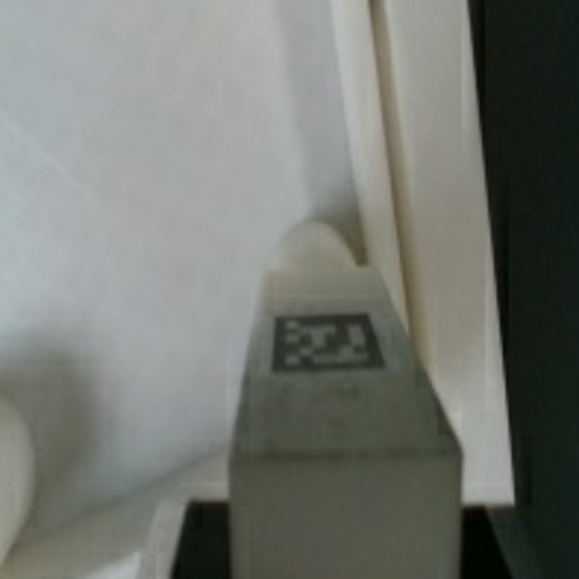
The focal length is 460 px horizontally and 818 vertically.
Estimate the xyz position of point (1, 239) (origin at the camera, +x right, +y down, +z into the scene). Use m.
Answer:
(-0.089, -0.009, 0.147)

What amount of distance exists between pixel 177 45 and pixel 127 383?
0.063 meters

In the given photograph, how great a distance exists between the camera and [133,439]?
0.157 meters

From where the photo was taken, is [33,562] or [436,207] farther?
[33,562]

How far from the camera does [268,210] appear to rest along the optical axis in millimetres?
148

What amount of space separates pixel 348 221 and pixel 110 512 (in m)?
0.096

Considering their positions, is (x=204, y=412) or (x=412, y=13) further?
(x=204, y=412)

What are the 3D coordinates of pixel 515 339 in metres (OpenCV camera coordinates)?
(0.078, 0.010, 0.159)

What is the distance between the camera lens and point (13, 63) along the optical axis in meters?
0.140

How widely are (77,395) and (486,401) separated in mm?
128

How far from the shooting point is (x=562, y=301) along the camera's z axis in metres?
0.158

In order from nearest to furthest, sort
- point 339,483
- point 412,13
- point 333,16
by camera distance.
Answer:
1. point 339,483
2. point 412,13
3. point 333,16

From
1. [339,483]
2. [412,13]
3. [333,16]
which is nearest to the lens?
[339,483]

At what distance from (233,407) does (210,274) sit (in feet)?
0.087

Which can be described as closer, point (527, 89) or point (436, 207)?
point (436, 207)

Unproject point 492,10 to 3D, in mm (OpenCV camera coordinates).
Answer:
(63, -49, 144)

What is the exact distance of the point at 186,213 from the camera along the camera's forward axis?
14.8 cm

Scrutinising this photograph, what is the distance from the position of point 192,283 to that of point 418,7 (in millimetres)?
82

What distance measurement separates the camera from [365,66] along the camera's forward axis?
0.120 m

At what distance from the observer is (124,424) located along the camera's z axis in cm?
15.6

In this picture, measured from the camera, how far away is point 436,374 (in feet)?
0.432

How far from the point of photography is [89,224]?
14.7 centimetres
